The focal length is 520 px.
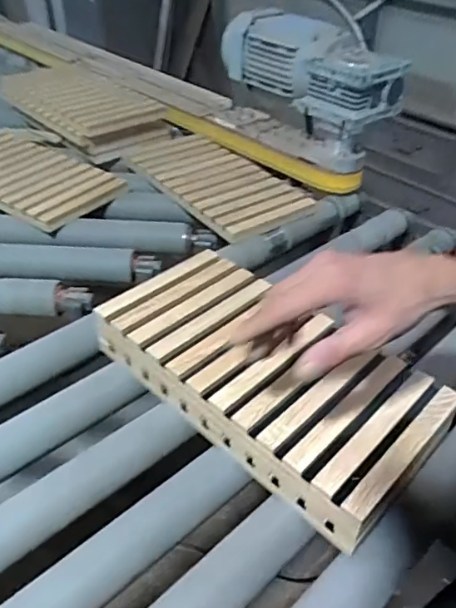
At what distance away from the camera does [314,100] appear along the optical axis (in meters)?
0.856

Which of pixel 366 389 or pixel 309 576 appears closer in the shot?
pixel 309 576

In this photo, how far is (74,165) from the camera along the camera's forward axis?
3.195 ft

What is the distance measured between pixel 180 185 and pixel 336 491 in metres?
0.630

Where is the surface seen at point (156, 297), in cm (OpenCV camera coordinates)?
(-8.4, -0.8, 61.7)

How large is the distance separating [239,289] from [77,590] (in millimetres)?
355

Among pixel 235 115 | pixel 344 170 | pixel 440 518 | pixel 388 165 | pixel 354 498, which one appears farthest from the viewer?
pixel 388 165

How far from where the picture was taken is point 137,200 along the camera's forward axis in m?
0.914

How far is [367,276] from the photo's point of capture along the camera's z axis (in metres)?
0.364

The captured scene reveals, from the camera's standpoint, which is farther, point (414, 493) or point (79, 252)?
point (79, 252)

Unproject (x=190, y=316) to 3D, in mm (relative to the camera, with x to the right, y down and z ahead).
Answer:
(-43, 14, 596)

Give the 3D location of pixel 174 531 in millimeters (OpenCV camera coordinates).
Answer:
(-51, 216, 494)

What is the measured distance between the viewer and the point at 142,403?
23.29 inches

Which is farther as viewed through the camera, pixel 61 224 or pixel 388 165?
pixel 388 165

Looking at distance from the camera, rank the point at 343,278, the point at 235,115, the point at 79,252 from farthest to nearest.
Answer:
1. the point at 235,115
2. the point at 79,252
3. the point at 343,278

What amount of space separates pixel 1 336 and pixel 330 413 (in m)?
0.438

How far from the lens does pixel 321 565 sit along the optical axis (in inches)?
17.94

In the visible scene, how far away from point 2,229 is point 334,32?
0.645 m

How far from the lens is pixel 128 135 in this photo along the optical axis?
100.5 centimetres

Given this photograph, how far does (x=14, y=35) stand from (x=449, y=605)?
5.414 ft

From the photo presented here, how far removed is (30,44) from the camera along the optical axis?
1419 millimetres

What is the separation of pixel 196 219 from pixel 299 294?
540 millimetres

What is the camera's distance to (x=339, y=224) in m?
0.956
